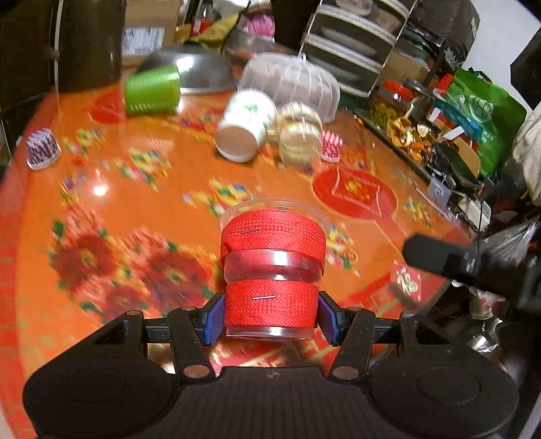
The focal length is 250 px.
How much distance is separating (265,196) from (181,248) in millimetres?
115

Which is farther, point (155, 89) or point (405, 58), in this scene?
point (405, 58)

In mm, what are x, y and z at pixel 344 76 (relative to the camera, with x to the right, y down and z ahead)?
(207, -449, 568)

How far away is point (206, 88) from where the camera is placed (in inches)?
16.84

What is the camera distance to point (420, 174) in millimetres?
485

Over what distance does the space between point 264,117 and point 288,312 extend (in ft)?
0.815

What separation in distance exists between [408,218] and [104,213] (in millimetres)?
405

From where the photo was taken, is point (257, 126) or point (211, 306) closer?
point (211, 306)

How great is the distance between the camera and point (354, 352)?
0.070 m

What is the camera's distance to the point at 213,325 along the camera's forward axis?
113 mm

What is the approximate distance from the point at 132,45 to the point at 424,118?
812mm

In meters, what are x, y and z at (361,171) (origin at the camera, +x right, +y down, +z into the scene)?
(0.156, -0.113, 0.395)

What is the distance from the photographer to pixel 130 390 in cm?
4.6

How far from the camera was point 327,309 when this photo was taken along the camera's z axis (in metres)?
0.123

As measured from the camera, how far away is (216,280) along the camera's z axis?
0.198 m

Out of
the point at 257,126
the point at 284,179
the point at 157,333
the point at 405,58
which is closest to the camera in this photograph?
the point at 157,333

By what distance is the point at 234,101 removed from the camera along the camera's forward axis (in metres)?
0.286

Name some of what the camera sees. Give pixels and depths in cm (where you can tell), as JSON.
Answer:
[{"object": "white paper cup", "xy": [245, 125], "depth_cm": 26.1}, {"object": "red-and-white paper cupcake liner", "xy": [331, 145], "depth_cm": 35.8}, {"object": "white mesh food cover", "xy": [291, 83]}, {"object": "clear plastic cup", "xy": [272, 267]}, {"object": "overturned metal bowl", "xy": [200, 69], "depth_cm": 40.8}, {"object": "orange patterned table", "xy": [142, 209], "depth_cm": 21.7}]
